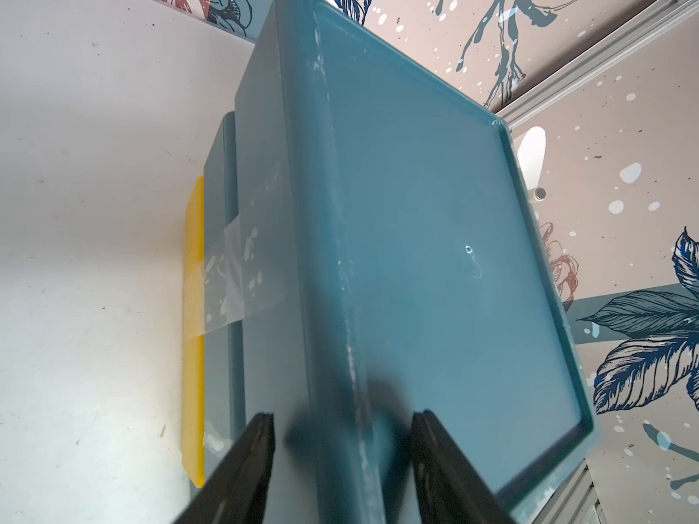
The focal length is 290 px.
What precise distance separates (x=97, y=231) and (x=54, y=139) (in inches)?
3.20

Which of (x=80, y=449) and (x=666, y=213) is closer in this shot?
(x=80, y=449)

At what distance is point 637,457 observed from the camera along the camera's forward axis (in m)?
0.589

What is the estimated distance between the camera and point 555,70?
0.647 metres

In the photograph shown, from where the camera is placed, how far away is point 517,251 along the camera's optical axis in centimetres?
18.9

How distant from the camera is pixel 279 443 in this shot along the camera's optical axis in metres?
0.094

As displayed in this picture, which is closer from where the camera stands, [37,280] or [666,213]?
[37,280]

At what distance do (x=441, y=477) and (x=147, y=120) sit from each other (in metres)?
0.364

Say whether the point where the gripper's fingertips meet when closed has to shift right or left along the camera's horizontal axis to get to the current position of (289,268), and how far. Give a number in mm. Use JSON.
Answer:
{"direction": "left", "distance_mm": 18}

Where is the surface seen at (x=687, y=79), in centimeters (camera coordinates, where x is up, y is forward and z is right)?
(29.5, 51.5, 58.4)

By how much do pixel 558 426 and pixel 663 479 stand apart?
26.87 inches

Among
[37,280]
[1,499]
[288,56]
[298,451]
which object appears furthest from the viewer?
[37,280]

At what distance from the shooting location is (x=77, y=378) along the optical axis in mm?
212

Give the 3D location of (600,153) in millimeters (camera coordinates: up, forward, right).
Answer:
(209, 607, 513)

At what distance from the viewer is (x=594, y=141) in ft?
2.015

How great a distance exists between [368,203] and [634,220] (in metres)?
0.711

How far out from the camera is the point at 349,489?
0.246 ft

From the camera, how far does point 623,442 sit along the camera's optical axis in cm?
60.5

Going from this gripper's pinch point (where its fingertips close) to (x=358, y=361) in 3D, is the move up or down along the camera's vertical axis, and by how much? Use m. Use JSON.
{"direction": "up", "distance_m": 0.021}

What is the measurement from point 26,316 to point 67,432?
8.1 cm

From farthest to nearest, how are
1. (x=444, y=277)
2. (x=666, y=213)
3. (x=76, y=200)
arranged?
1. (x=666, y=213)
2. (x=76, y=200)
3. (x=444, y=277)

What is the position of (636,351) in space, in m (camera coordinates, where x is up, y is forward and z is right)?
(-0.162, 0.582, 0.554)

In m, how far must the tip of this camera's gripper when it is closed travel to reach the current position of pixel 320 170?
0.079

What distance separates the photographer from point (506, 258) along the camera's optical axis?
17.8 cm

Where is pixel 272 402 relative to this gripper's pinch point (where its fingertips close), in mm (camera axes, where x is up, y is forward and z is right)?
(4, 5, -25)

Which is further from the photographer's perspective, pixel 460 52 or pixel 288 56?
pixel 460 52

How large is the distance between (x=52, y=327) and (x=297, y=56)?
0.251m
